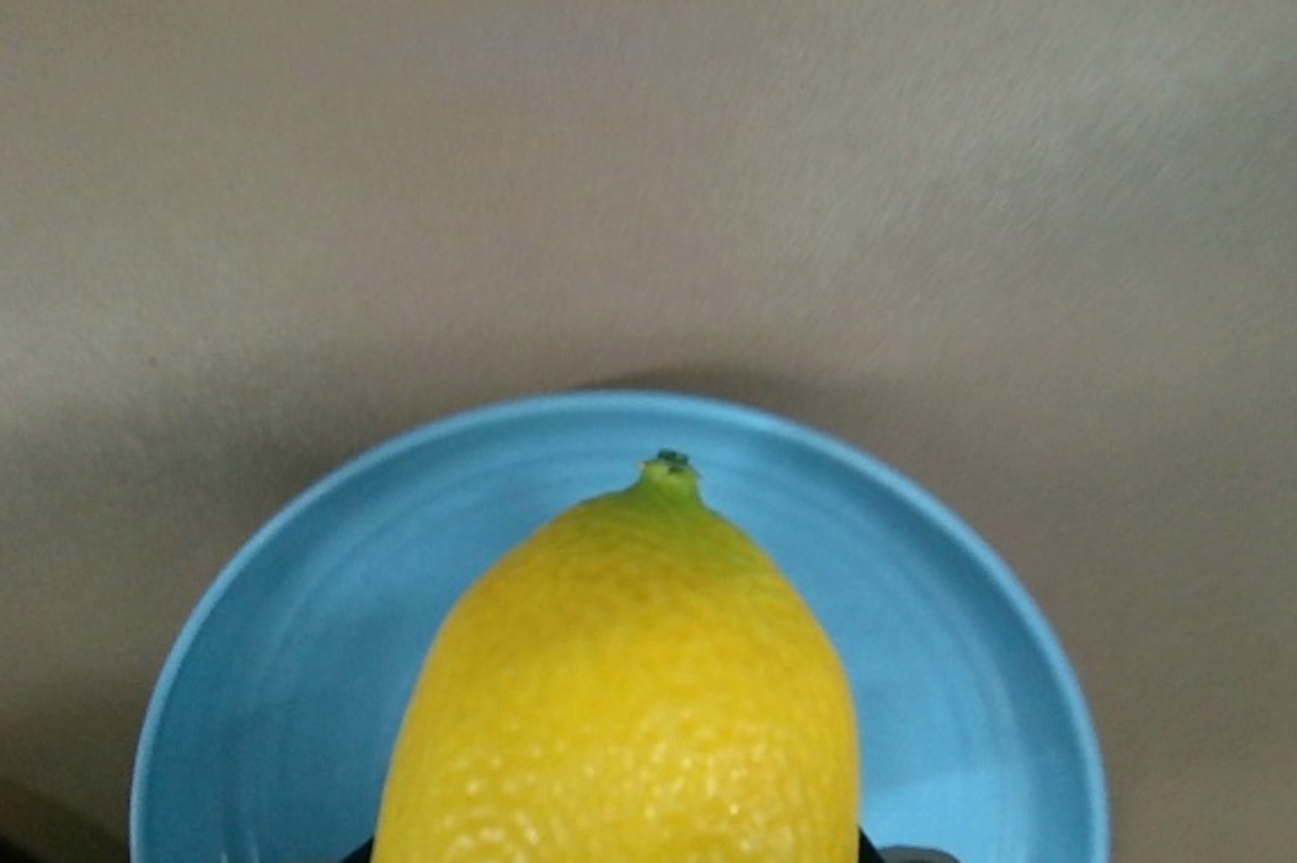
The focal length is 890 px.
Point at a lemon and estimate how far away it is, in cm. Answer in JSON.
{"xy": [629, 747], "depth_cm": 9.0}
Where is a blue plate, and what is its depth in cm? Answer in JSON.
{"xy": [266, 679], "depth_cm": 18.1}
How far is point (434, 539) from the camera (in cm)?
17.9
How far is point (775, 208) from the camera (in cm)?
18.1
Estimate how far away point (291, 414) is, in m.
0.188
